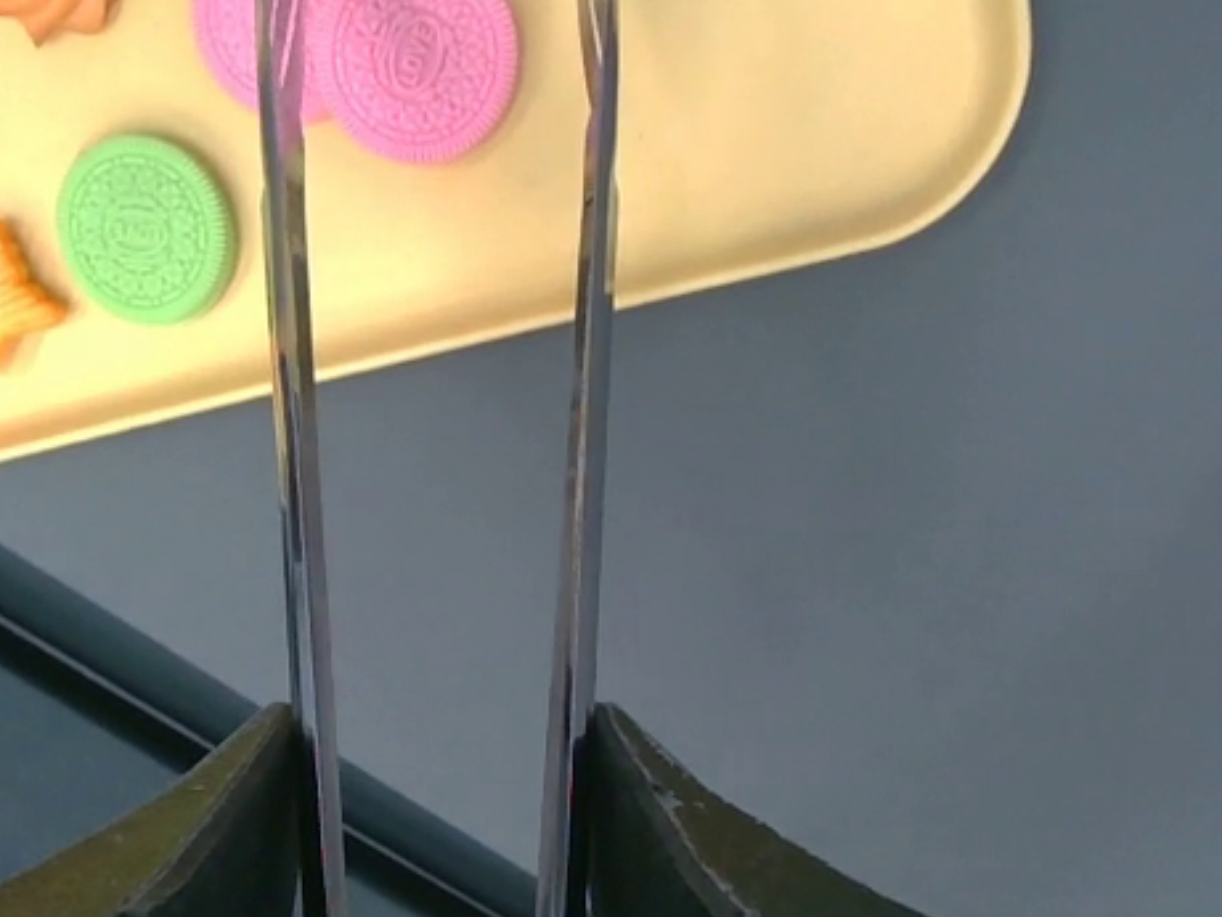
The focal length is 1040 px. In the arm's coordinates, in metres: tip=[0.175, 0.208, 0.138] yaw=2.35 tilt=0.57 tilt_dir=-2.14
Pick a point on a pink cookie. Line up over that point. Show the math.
Pink cookie: pixel (412, 43)
Spot straight below the gripper: (519, 504)
Gap right in the picture ≈ -0.024 m
Gap up in the picture ≈ 0.107 m
Picture right, in the arm's axes = (cos(yaw), sin(yaw)) = (cos(2.35), sin(2.35)) = (-0.703, 0.711)
Picture up, in the arm's axes = (-sin(yaw), cos(yaw)) = (-0.711, -0.703)
Move = gap right × picture right + gap up × picture up = -0.024 × (-0.703, 0.711) + 0.107 × (-0.711, -0.703) = (-0.059, -0.092) m
Target = tip + move = (0.175, 0.208) + (-0.059, -0.092) = (0.116, 0.116) m
Distance to move = √((-0.059)² + (-0.092)²) = 0.109 m
Lined up before the move (within 0.02 m)? 0.109 ≥ 0.02, so no
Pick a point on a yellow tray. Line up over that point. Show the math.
Yellow tray: pixel (820, 83)
Spot straight below the gripper: (519, 504)
Gap right in the picture ≈ 0.064 m
Gap up in the picture ≈ 0.099 m
Picture right, in the arm's axes = (cos(yaw), sin(yaw)) = (cos(2.35), sin(2.35)) = (-0.703, 0.711)
Picture up, in the arm's axes = (-sin(yaw), cos(yaw)) = (-0.711, -0.703)
Move = gap right × picture right + gap up × picture up = 0.064 × (-0.703, 0.711) + 0.099 × (-0.711, -0.703) = (-0.115, -0.024) m
Target = tip + move = (0.175, 0.208) + (-0.115, -0.024) = (0.060, 0.184) m
Distance to move = √((-0.115)² + (-0.024)²) = 0.117 m
Lined up before the move (within 0.02 m)? 0.117 ≥ 0.02, so no
